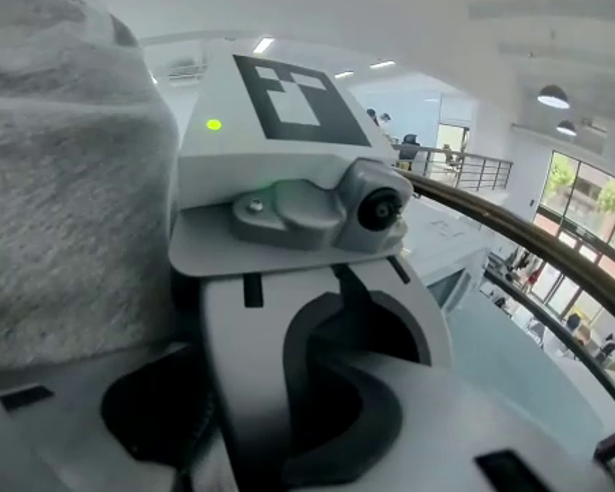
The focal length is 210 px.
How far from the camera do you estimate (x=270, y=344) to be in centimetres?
7.3

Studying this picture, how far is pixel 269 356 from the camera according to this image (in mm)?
71

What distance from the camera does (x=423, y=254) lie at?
1.135 feet

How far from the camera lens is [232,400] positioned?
0.060 metres

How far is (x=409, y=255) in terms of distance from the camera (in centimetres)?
33.9

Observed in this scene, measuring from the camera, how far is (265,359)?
0.070 meters

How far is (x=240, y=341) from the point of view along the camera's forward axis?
2.76 inches

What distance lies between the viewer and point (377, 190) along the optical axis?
0.077m

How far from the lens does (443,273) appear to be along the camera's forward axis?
0.328m
